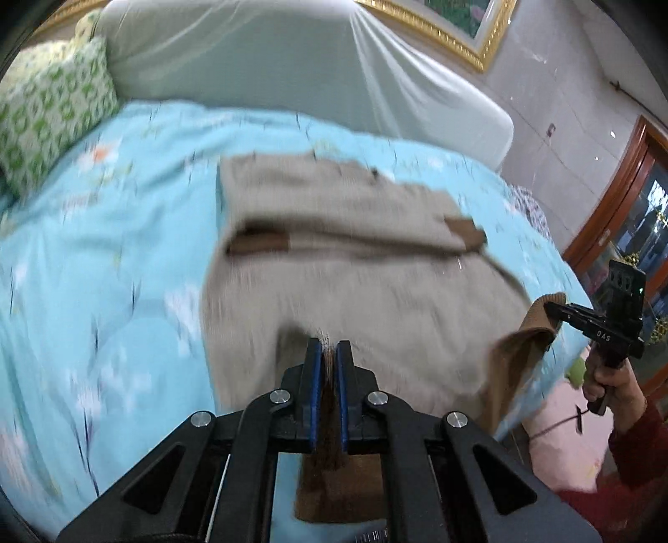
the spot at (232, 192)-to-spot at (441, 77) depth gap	269 millimeters.
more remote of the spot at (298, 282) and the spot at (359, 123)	The spot at (359, 123).
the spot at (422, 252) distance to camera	336 millimeters.
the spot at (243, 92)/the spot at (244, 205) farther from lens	The spot at (243, 92).
